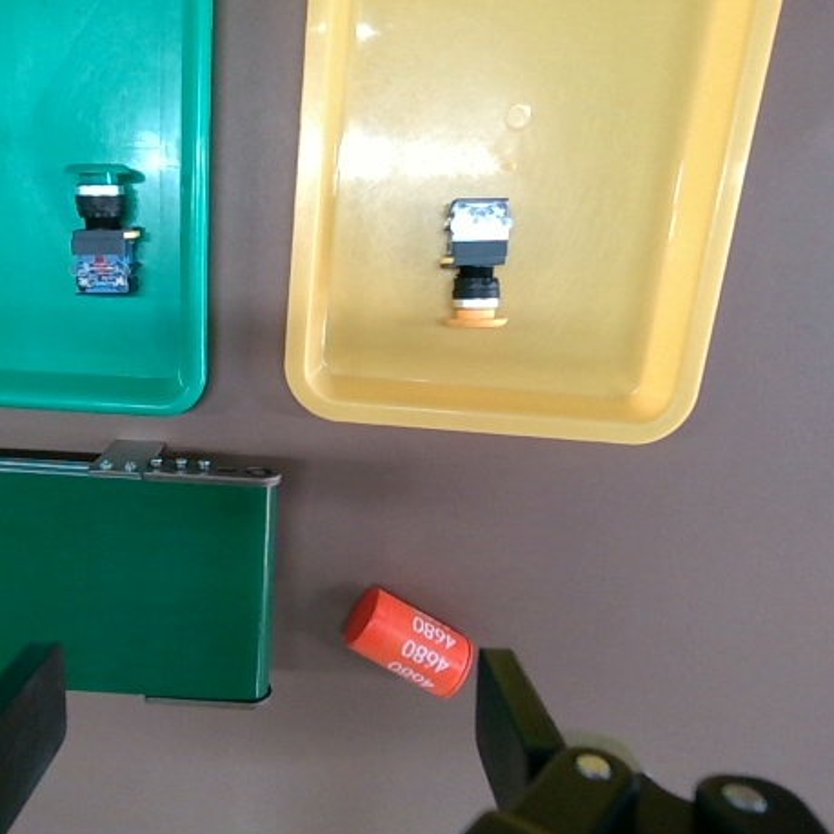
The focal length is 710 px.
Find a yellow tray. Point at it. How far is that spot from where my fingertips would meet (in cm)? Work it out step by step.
Where the fingertips would meet: pixel (277, 665), depth: about 16.4 cm
Yellow tray: pixel (593, 99), depth: about 42.9 cm
Ahead = object depth - fingertip depth = 42.9 - 16.4 = 26.5 cm
Right of the fingertips: about 17.6 cm
Down from the fingertips: about -25.1 cm
Straight-line distance = sqrt(ahead^2 + right^2 + down^2) = sqrt(26.5^2 + 17.6^2 + (-25.1)^2) = 40.5 cm
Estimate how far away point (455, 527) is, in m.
0.50
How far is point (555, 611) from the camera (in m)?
0.52
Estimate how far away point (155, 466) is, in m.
0.44
